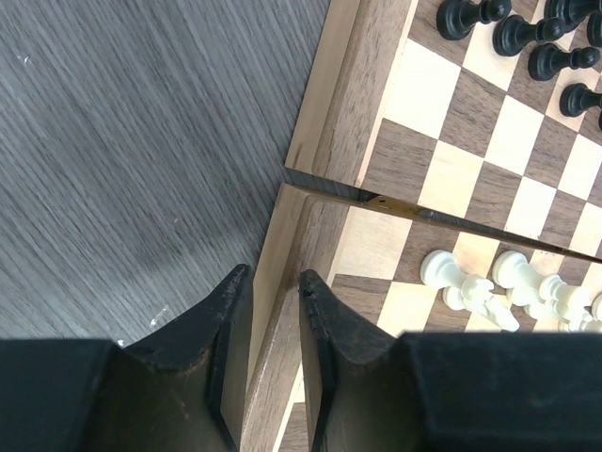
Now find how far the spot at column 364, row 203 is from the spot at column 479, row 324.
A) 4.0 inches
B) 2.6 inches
A
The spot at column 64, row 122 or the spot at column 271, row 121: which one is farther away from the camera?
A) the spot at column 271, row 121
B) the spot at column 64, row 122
A
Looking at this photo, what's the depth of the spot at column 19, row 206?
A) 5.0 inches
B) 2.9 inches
A
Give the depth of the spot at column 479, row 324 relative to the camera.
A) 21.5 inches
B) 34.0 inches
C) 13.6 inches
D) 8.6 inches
D
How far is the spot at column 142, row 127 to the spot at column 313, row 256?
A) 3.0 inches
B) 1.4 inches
A
